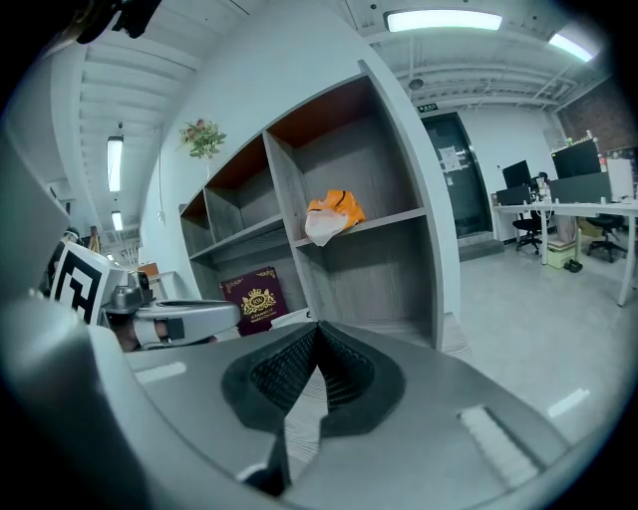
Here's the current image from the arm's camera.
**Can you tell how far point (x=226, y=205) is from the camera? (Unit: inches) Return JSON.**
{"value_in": 19.5}

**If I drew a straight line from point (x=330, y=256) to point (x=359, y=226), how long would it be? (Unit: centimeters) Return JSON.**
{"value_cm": 19.1}

